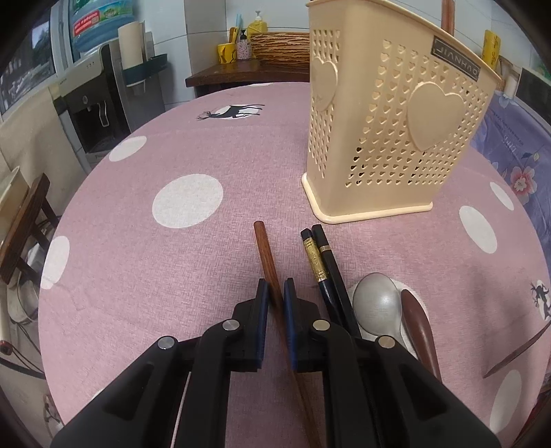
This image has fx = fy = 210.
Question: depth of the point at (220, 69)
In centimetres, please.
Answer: roughly 60.9 cm

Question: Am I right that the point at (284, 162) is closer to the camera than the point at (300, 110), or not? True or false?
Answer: true

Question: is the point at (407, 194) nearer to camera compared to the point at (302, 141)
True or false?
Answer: true

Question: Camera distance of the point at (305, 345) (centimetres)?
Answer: roughly 7.1 cm

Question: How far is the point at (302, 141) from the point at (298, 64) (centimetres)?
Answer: roughly 53.8 cm

